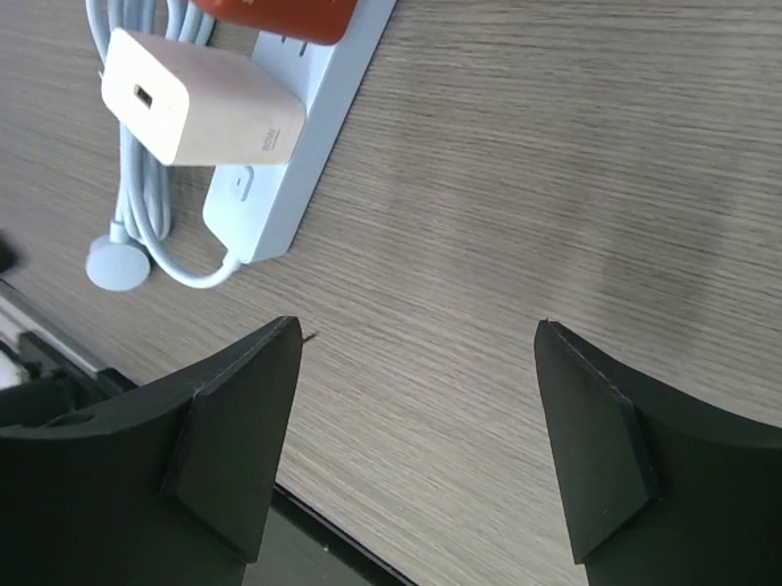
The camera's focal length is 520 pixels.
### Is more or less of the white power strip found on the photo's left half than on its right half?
more

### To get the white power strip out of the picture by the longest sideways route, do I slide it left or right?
right

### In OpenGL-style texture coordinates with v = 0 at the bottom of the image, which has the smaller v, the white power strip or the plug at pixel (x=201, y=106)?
the white power strip

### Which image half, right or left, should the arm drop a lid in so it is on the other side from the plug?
right

